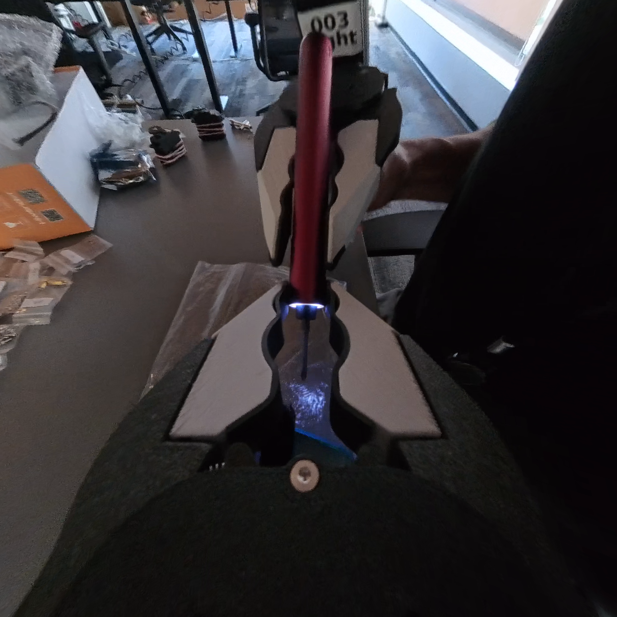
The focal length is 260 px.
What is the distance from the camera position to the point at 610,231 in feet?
0.406

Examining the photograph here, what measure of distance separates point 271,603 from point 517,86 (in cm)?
26.0

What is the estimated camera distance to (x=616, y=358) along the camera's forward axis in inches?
4.78

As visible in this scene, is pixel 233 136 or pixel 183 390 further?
pixel 233 136

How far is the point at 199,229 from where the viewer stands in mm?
335

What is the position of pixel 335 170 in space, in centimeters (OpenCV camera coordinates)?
(1.6, -8.2, 15.4)

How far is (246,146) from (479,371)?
18.69 inches

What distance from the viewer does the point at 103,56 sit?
62.34 inches

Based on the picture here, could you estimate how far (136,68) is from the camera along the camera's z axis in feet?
9.527

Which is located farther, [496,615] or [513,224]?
[513,224]

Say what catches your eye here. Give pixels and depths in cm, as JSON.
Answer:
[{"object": "dark table", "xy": [167, 250], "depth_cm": 31.5}]

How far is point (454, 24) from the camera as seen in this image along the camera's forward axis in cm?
230.2

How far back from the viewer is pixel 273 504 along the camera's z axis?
47 millimetres

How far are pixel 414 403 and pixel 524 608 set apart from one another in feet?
0.122

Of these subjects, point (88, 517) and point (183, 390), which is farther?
point (183, 390)

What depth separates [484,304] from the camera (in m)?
0.192

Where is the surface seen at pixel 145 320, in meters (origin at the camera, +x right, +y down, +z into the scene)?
(-0.166, 0.012, 0.263)

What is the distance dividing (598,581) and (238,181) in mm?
550
